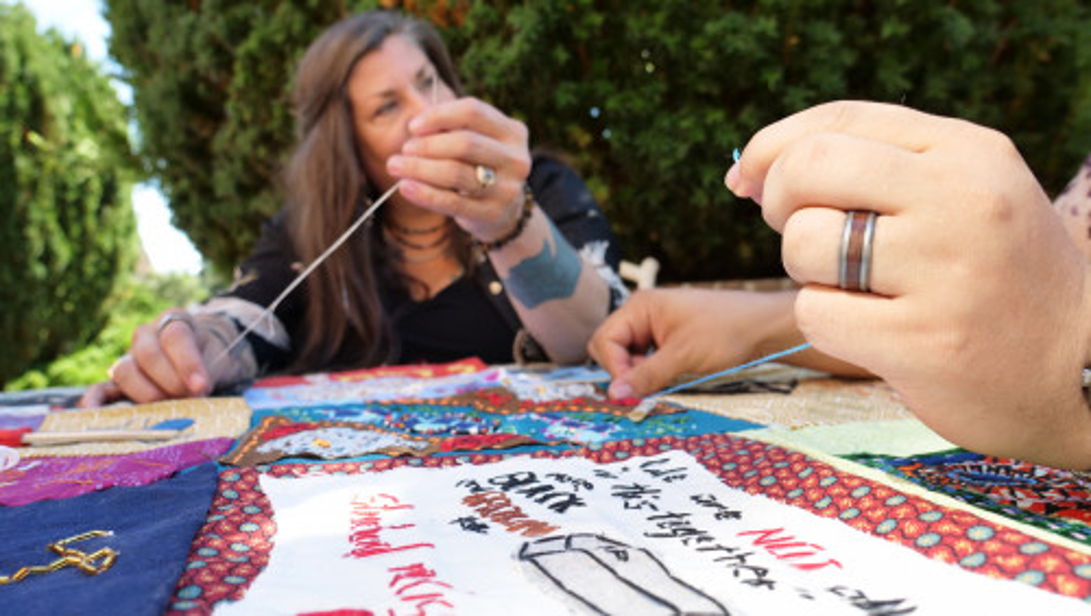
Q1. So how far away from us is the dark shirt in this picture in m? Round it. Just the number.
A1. 1.3

